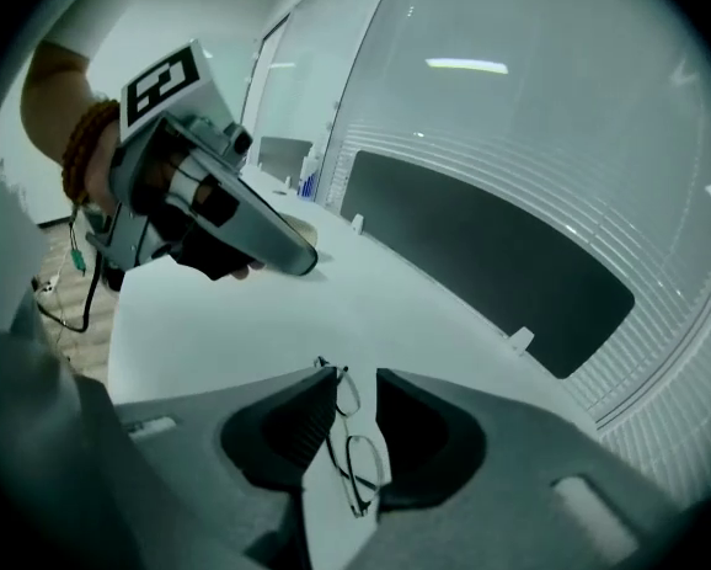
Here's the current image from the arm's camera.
is point (x=277, y=140) more distant from the lens than point (x=279, y=276)
A: Yes
B: No

A: Yes

Less than 10 cm from the camera: is that where point (x=359, y=405) is?
A: Yes
B: No

B: No

Does point (x=384, y=163) fall at a range of less than 26 cm from the camera?
A: No
B: Yes

A: No

Along the optical axis, what's the offset from point (x=496, y=309) to point (x=287, y=148)?
A: 46.3 cm
B: 26.6 cm

A: 46.3 cm

please estimate depth for point (x=390, y=278)
A: 40.9 cm
B: 69.8 cm

A: 40.9 cm

What's the spatial distance between point (x=390, y=278) and point (x=287, y=148)?
A: 132.4 cm
B: 93.0 cm

B: 93.0 cm

How far does point (x=496, y=309) sit from point (x=277, y=140)?
A: 131.0 cm
B: 237.0 cm

A: 131.0 cm

